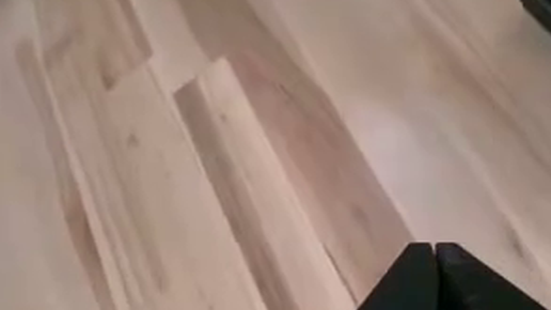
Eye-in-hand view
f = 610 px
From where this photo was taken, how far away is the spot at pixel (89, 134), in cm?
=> I'd estimate 43.8 cm.
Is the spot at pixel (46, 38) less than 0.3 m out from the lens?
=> No
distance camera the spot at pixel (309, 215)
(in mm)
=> That's 331 mm.
